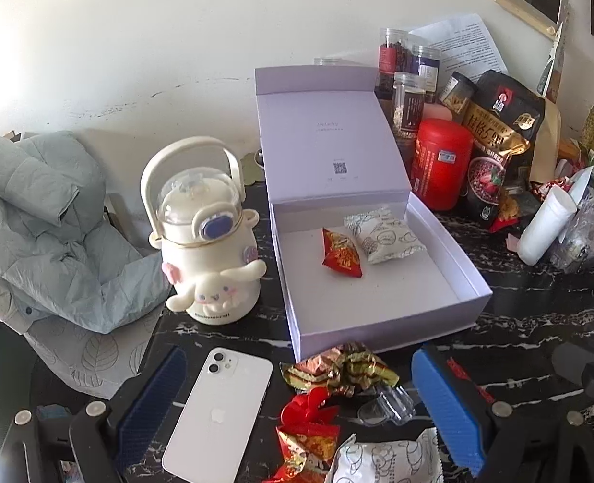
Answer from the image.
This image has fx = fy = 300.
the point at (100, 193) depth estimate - 72cm.
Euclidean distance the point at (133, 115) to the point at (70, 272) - 43cm.
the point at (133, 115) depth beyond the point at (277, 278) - 26cm.
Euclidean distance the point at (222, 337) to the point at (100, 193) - 68cm.
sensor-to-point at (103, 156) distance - 71cm.
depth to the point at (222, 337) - 31cm.
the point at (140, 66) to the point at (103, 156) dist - 30cm.
